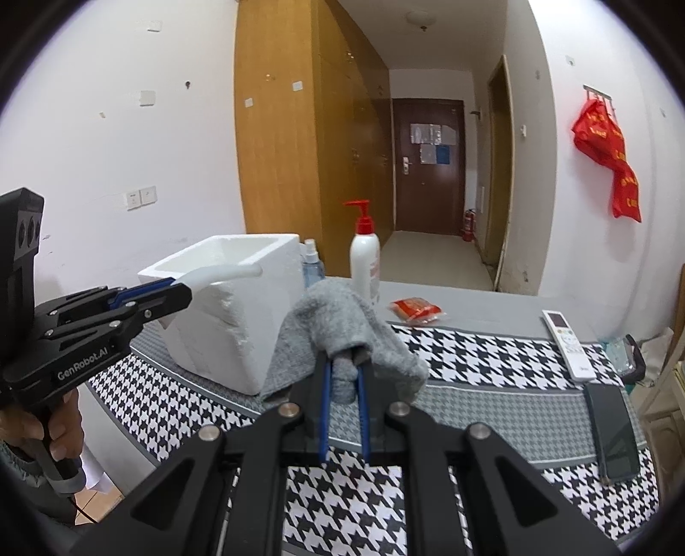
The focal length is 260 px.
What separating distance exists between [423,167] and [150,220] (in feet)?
11.245

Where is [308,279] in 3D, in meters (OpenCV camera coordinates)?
(-0.063, -0.021, 0.479)

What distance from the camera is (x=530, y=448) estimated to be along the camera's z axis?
0.626ft

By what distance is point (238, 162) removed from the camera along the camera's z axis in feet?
4.887

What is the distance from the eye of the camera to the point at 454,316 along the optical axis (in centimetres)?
43.9

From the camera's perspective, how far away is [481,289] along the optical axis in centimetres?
208.1

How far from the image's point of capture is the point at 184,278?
17.2cm

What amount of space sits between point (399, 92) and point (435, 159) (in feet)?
3.779

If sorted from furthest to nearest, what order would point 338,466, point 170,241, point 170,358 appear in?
1. point 170,241
2. point 170,358
3. point 338,466

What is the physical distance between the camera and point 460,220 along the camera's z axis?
3.461 metres

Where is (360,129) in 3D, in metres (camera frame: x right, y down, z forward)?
(0.153, -1.401, 1.959)

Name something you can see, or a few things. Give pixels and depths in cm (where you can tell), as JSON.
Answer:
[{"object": "dark phone", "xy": [610, 432]}, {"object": "grey sock", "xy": [338, 334], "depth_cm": 11.0}, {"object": "red packet", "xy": [415, 309], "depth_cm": 42.7}, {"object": "remote", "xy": [567, 342]}, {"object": "small spray bottle", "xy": [310, 261], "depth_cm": 46.7}, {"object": "foam box", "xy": [226, 312], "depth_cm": 24.4}]

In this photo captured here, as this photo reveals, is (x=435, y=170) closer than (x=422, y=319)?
No

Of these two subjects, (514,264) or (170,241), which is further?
(514,264)

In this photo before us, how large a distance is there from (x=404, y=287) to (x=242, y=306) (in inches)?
14.84

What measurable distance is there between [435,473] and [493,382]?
0.309 metres

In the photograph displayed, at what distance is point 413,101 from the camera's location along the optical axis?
114.18 inches

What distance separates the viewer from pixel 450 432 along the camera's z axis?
2.72 inches
